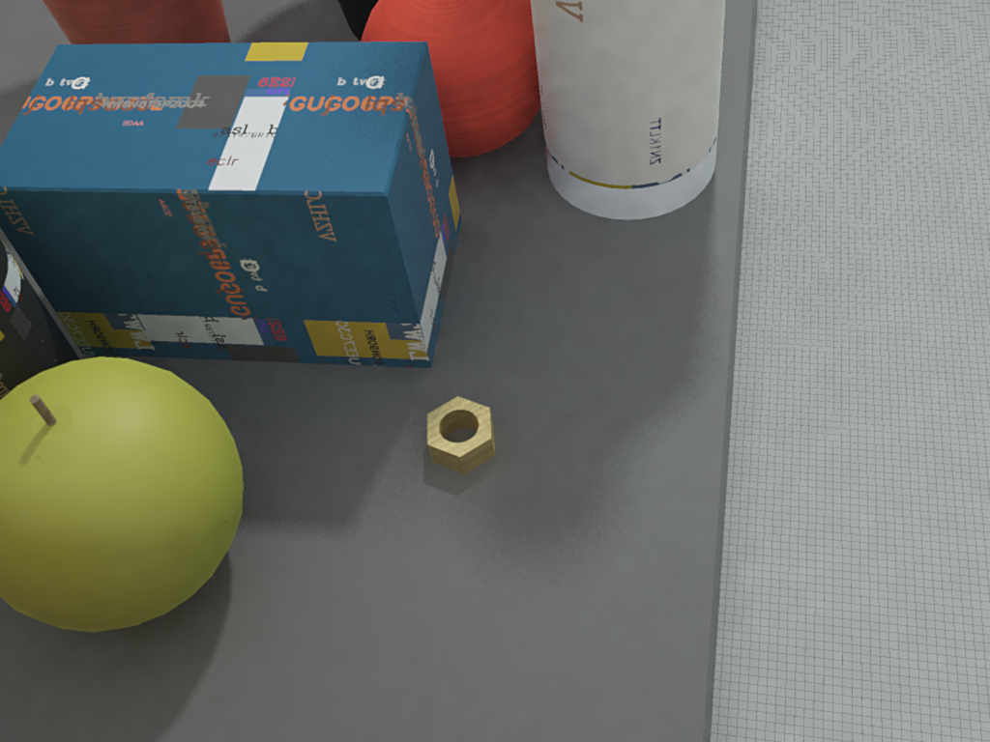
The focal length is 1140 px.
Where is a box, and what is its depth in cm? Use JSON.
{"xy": [237, 200], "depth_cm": 31.9}
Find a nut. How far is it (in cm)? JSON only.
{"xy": [452, 421], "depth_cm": 35.3}
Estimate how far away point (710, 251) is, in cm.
38.9
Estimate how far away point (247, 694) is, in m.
0.312
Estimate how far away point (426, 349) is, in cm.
36.4
